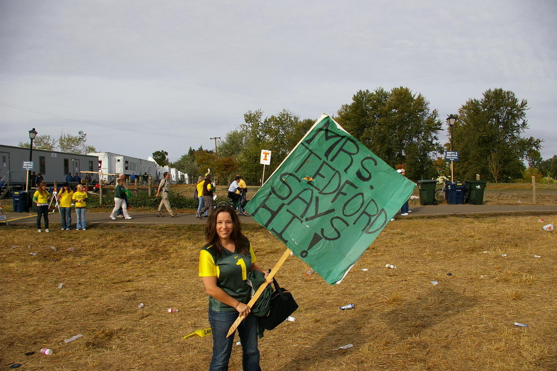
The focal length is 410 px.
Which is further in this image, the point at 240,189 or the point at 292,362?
the point at 240,189

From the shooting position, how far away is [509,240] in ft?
31.9

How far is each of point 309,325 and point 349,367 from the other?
3.84ft

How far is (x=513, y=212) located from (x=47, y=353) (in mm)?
15854

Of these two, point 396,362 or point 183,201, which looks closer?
point 396,362

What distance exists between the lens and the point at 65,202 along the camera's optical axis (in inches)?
500

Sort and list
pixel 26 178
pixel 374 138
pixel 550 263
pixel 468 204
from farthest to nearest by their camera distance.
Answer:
pixel 374 138 > pixel 26 178 > pixel 468 204 > pixel 550 263

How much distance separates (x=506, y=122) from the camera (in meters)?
48.8

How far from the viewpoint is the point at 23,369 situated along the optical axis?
13.1 feet

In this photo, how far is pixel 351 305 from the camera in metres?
5.63

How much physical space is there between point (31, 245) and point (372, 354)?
385 inches

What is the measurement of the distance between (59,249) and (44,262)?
1330 millimetres

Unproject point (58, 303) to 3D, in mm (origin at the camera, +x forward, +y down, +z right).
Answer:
(6133, 1739, -3252)

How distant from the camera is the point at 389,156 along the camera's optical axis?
1916 inches

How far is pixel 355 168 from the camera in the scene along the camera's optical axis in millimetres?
3428

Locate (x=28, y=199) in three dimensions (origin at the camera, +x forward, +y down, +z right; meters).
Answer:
(18.81, 0.63, -11.33)

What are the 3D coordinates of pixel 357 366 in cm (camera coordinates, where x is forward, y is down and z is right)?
(388, 170, 74)

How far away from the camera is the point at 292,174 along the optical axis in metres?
3.34

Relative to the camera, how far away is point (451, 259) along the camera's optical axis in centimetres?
809

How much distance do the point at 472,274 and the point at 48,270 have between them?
26.0 feet

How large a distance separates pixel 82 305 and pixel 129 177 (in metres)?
40.5

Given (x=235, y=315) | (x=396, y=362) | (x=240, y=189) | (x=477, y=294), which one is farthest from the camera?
(x=240, y=189)
